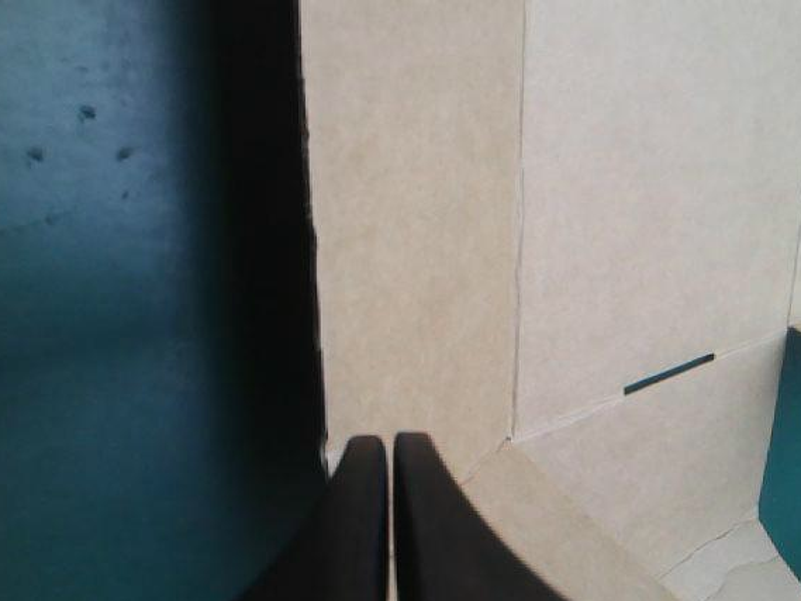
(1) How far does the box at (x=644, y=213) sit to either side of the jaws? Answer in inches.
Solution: right 3.8 inches
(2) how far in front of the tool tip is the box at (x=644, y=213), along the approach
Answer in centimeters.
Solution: 15.4 centimeters
